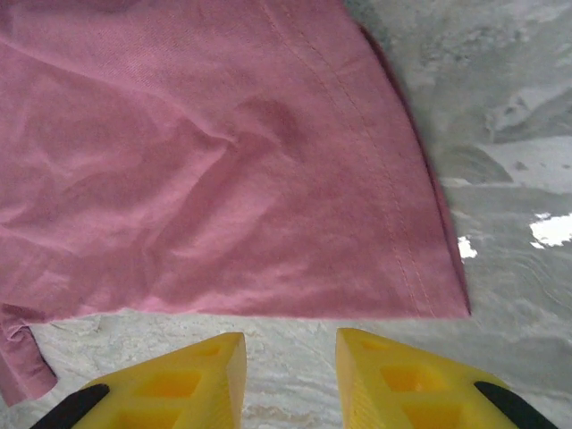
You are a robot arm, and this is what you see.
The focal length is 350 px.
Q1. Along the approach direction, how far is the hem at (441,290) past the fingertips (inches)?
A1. 2.1 in

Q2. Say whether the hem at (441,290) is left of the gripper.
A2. no

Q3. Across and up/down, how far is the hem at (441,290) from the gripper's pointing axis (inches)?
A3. 2.6 in to the right, 0.9 in down

